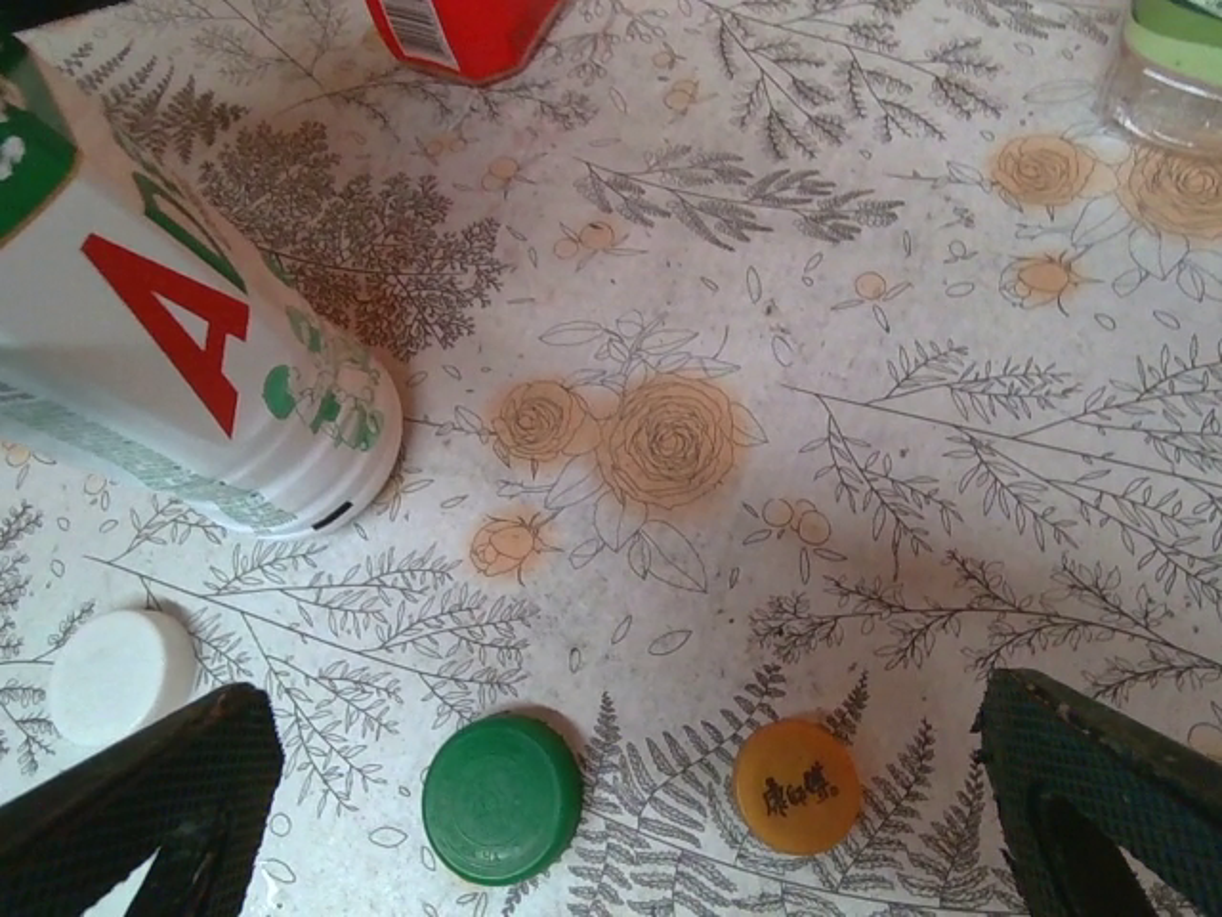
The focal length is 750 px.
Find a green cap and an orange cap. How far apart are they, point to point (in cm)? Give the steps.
Green cap: pixel (503, 784), depth ≈ 18.4 cm
Orange cap: pixel (795, 774), depth ≈ 17.3 cm
Offset in the image plane ≈ 7.0 cm
Depth offset = 18.4 - 17.3 = 1.1 cm
Total distance = √(offset in the image plane² + depth offset²) = √(7.0² + 1.1²) = 7.1 cm
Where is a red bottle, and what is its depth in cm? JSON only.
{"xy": [464, 39], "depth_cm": 25.3}
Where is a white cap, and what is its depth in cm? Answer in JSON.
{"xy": [125, 669], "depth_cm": 21.3}
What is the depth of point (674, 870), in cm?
18.2
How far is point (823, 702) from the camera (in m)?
0.188
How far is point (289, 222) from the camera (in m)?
0.272
